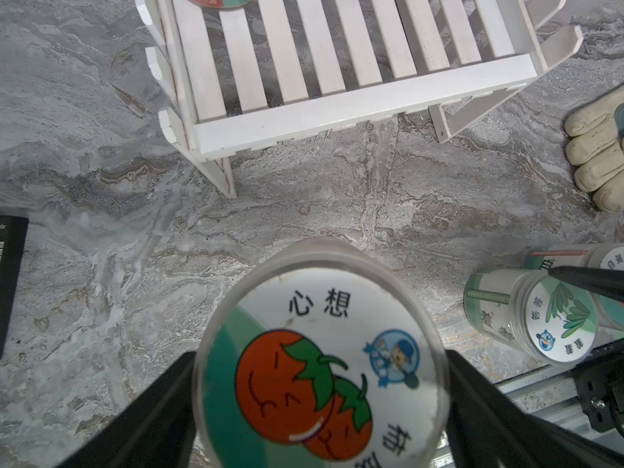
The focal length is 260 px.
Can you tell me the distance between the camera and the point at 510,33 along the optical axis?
0.683 ft

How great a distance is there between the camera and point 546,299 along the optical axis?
24.7 centimetres

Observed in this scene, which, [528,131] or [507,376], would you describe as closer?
[507,376]

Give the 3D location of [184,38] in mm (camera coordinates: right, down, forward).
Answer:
(-95, -139, 193)

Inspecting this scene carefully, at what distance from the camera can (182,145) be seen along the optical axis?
16.2cm

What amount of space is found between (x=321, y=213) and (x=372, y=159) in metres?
0.096

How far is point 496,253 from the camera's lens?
1.107 ft

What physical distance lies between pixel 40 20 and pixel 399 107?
436mm

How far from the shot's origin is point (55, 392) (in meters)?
0.288

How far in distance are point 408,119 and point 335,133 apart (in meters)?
0.102

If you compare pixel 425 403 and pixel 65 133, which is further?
pixel 65 133

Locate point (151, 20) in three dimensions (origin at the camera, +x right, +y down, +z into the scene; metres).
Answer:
(-0.096, -0.121, 0.155)

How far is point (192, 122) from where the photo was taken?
175 mm

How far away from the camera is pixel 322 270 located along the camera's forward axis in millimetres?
87

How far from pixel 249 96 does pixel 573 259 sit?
0.367 meters

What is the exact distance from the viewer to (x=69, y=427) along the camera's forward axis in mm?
287
